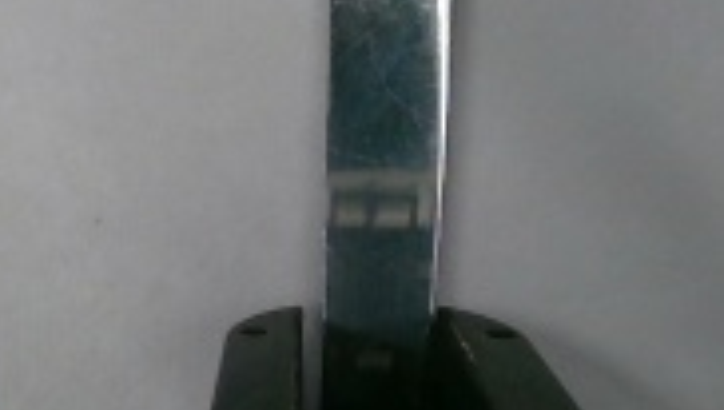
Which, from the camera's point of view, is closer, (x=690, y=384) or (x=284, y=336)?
(x=284, y=336)

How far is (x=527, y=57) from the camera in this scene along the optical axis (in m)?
0.108

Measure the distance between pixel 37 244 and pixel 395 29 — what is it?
0.050 metres

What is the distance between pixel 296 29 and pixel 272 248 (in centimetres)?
2.6

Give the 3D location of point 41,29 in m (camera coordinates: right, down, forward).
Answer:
(-0.039, -0.021, 0.104)

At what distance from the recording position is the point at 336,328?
0.296 feet

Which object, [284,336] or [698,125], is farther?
[698,125]

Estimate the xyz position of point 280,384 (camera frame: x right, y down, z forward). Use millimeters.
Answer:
(-8, 16, 78)

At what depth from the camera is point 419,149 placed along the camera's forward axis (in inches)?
3.64

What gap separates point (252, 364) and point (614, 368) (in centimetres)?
5.0

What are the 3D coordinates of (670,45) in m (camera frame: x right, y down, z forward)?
(0.036, -0.018, 0.110)

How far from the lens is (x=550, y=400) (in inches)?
3.03

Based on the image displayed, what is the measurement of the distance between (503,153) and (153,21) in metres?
0.045

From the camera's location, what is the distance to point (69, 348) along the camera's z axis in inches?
4.05

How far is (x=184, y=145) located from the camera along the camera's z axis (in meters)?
0.105

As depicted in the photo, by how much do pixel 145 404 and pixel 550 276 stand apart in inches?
2.06

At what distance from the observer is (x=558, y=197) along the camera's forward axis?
108 mm

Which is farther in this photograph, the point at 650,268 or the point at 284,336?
the point at 650,268

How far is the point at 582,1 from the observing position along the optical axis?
0.357 feet

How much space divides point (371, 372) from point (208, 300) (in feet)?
0.083

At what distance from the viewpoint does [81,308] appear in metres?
0.103
